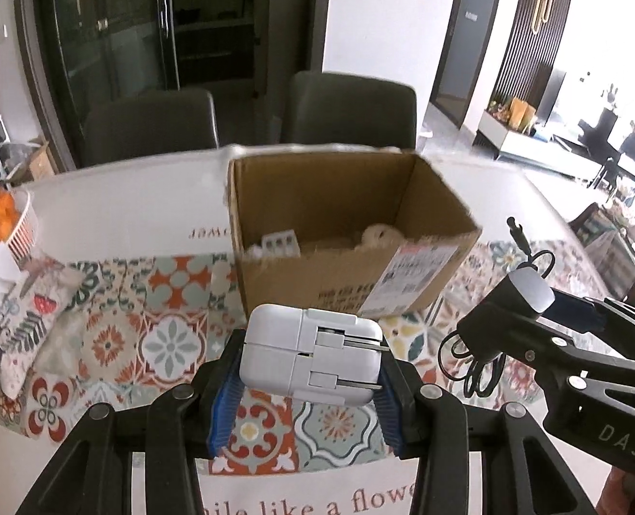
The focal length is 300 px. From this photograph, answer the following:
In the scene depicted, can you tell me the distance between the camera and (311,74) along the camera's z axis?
68.4 cm

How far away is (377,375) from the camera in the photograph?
8.7 centimetres

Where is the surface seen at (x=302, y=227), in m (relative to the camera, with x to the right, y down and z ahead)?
(-0.021, -0.041, 0.407)

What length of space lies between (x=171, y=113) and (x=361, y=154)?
493 mm

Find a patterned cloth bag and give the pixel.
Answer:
(21, 315)

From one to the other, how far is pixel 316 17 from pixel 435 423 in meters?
1.418

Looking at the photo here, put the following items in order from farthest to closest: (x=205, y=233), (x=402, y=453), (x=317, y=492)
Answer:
(x=205, y=233) > (x=317, y=492) > (x=402, y=453)

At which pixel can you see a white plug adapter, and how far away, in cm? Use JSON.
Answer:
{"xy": [310, 359], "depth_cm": 8.4}

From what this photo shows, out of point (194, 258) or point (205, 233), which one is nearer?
point (194, 258)

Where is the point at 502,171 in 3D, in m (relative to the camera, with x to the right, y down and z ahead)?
(0.516, -0.238, 0.680)

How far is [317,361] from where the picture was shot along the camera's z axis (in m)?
0.084

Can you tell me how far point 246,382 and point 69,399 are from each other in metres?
0.357

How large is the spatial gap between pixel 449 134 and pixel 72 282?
302.9 centimetres

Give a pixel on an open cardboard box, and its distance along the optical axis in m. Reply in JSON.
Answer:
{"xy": [348, 224], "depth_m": 0.422}

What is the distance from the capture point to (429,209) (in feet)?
1.144

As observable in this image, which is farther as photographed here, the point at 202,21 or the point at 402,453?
the point at 202,21

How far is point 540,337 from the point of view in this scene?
9.1 cm

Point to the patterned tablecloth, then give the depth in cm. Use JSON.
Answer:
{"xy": [165, 344], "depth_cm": 31.4}

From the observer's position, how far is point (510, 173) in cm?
68.4

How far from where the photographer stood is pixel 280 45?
4.061ft

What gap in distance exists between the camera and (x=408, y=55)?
1.160 m
